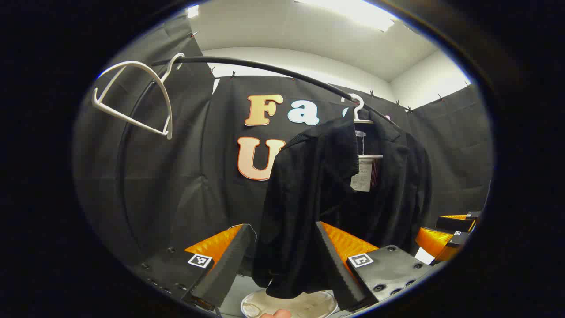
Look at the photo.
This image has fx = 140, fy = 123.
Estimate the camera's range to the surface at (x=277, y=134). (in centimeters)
97.0
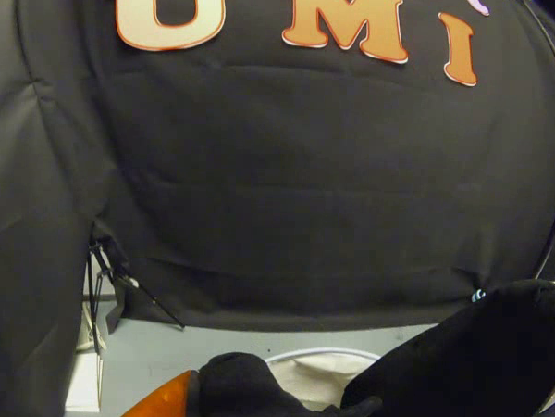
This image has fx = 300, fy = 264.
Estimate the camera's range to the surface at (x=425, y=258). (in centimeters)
96.6
